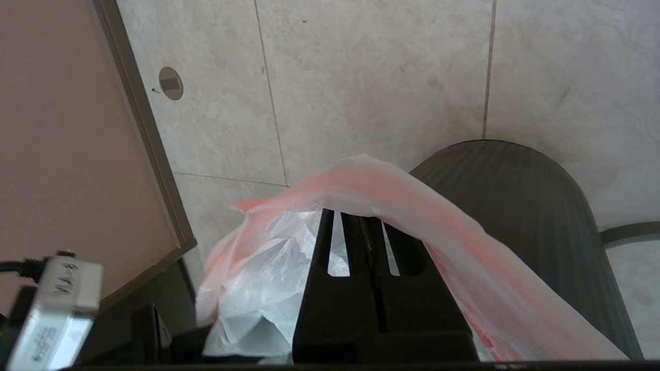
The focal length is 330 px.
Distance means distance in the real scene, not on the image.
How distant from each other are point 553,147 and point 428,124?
13.6cm

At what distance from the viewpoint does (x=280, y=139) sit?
0.540m

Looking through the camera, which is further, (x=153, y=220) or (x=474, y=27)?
(x=153, y=220)

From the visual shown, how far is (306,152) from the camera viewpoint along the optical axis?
0.523 meters

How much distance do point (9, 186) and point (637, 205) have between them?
82.3 cm

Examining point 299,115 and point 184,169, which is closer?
point 299,115

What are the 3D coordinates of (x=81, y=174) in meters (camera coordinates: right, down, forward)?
(-0.441, -0.020, 0.578)

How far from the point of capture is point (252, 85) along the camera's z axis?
1.740ft

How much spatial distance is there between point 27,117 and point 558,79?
71.7 centimetres

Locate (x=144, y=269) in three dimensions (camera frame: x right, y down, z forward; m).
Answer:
(-0.404, 0.180, 0.707)

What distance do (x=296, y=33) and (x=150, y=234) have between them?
52.8 cm

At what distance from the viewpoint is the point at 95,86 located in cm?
58.3

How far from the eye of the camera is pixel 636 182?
0.340 metres

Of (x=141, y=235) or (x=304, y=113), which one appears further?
(x=141, y=235)

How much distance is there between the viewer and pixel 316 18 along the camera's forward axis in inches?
16.75

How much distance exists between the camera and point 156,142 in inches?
27.10

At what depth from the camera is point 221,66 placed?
0.546 meters
